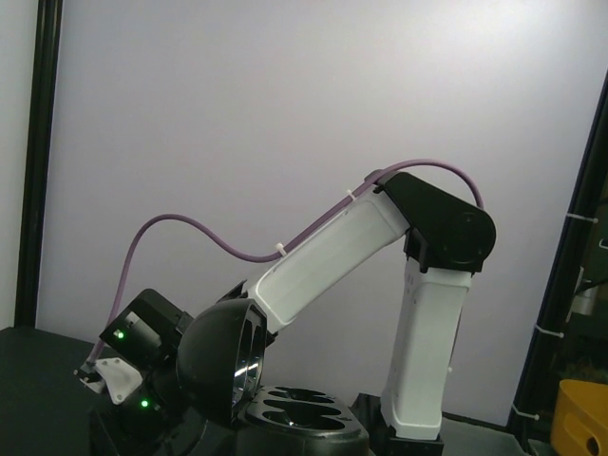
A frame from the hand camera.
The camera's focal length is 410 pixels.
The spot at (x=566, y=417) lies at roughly 70.1 cm from the camera.
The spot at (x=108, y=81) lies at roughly 79.9 cm from the camera.
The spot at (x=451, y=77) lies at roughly 72.7 cm from the camera.
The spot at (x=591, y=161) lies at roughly 69.1 cm from the camera.
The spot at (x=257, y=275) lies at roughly 43.1 cm from the camera.
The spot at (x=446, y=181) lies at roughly 74.5 cm from the camera.
